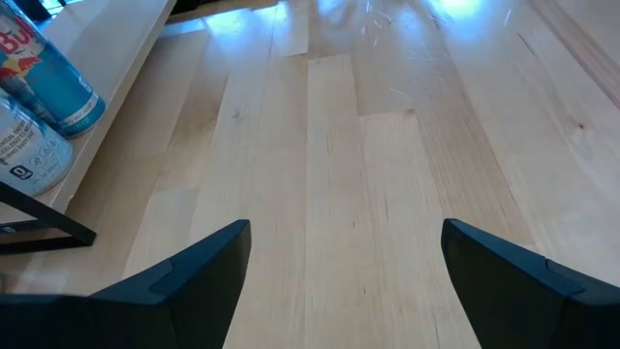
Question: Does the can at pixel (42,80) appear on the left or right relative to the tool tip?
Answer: left

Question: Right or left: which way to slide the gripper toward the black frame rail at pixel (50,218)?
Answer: left

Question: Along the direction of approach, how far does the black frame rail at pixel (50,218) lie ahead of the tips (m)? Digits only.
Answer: 0.100

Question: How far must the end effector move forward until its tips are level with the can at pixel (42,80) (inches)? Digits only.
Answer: 5.6

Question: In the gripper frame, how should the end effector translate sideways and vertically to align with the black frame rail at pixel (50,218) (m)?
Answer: 0.197 to the left and 0.047 down

